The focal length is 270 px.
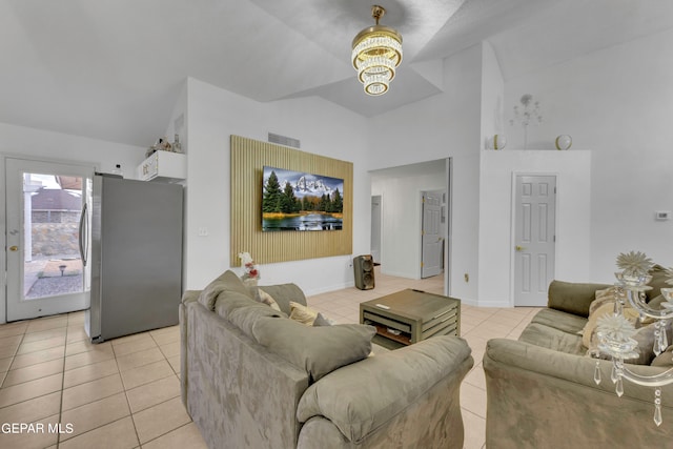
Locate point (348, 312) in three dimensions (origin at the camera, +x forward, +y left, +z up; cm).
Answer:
(380, -17, -124)

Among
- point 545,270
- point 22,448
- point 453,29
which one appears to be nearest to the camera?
point 22,448

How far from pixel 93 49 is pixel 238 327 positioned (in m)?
3.34

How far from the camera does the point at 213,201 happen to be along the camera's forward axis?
356cm

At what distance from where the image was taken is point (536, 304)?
4.09 m

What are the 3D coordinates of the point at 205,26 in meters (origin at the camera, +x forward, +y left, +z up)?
(2.73, 1.32, 1.99)

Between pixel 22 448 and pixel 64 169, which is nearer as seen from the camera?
pixel 22 448

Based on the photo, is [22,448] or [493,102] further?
[493,102]

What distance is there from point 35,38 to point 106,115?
3.76 feet

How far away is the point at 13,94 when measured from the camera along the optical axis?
3004 millimetres

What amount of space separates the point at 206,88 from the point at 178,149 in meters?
0.86

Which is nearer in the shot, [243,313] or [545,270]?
[243,313]

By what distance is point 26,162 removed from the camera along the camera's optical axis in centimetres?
343

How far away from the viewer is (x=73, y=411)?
1.84m

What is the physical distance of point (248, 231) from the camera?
3.88 m

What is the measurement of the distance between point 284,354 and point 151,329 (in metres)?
3.03

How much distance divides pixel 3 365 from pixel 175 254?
62.7 inches

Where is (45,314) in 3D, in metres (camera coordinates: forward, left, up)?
(3.54, 3.80, -1.18)

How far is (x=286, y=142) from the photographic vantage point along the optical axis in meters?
4.33

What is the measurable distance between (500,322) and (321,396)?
3.49 metres

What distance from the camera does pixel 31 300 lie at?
3.44 m

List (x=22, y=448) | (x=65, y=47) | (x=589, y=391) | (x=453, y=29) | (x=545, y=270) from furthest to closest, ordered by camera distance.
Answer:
(x=545, y=270), (x=453, y=29), (x=65, y=47), (x=22, y=448), (x=589, y=391)

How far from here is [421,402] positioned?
3.20ft
